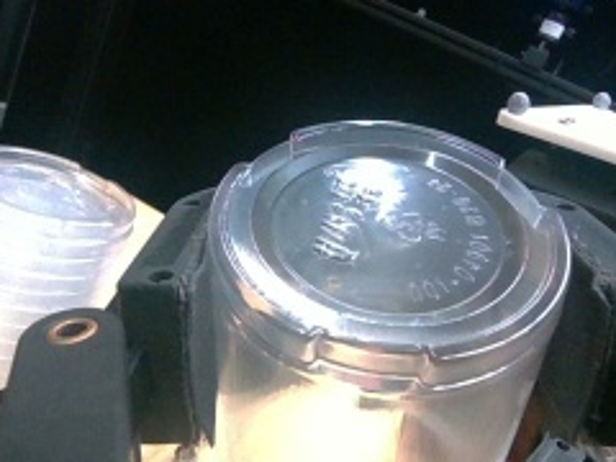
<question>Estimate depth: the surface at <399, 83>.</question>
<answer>1127mm, roughly.</answer>
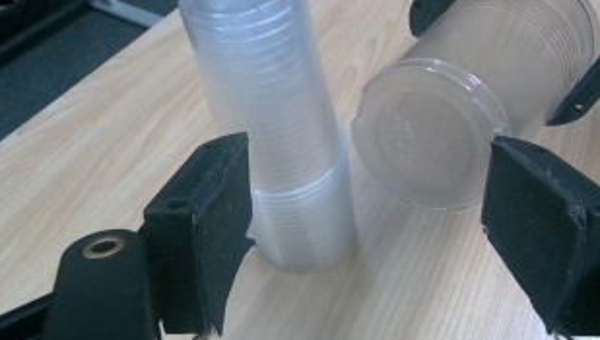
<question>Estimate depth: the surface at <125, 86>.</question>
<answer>437mm, roughly.</answer>
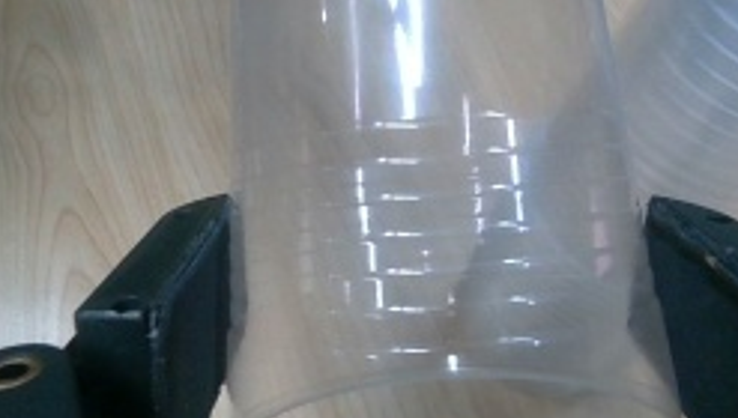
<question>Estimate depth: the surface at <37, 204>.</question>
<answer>265mm, roughly.</answer>
